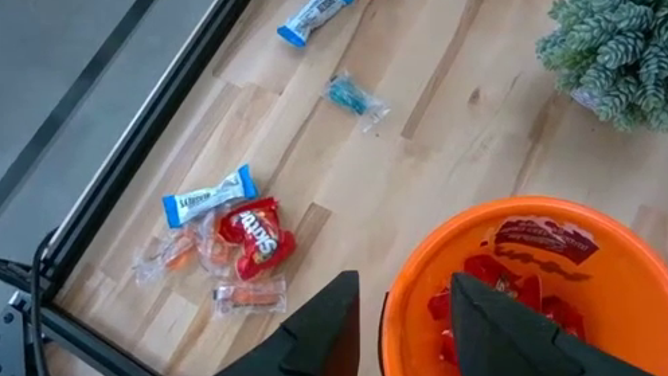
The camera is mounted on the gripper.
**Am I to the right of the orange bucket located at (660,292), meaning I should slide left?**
No.

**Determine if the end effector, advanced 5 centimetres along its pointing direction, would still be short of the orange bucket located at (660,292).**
Yes.

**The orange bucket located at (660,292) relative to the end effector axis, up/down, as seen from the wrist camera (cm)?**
It's 6.5 centimetres down.

